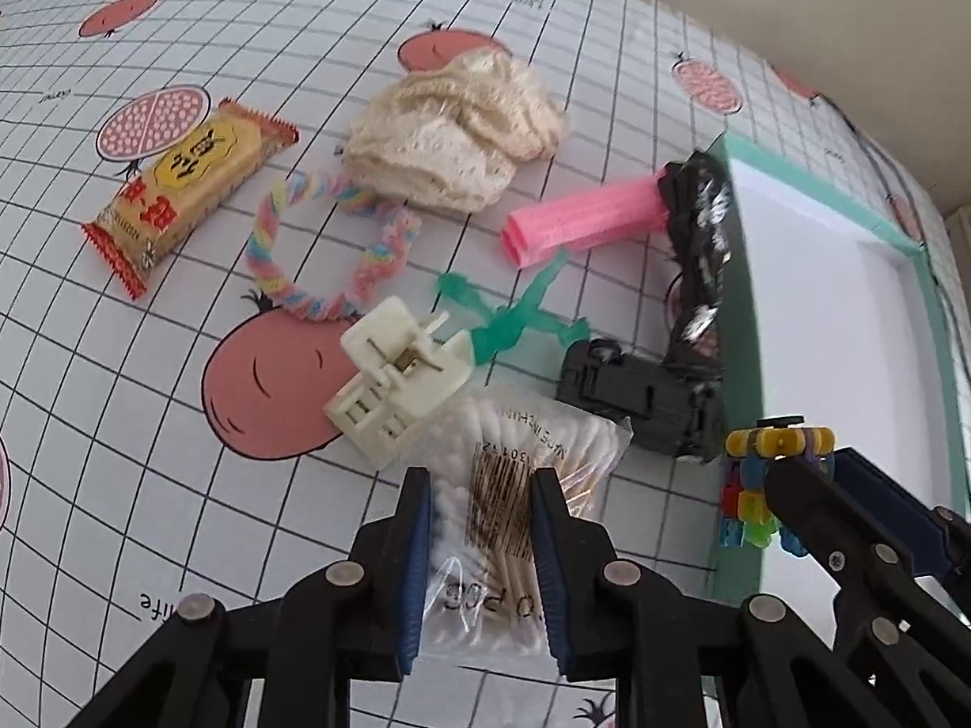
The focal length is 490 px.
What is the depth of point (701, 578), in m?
0.18
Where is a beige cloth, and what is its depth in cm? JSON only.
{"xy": [445, 137], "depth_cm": 17.5}
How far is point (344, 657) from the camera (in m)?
0.07
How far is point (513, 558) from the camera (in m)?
0.12
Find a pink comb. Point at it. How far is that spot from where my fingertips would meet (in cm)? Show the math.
Where the fingertips would meet: pixel (475, 486), depth ≈ 13.1 cm
Pink comb: pixel (612, 212), depth ≈ 20.4 cm
Ahead = object depth − fingertip depth = 20.4 − 13.1 = 7.3 cm
Right of the fingertips ≈ 6.0 cm
Down from the fingertips ≈ -10.0 cm
Total distance = √(ahead² + right² + down²) = √(7.3² + 6.0² + (-10.0)²) = 13.8 cm
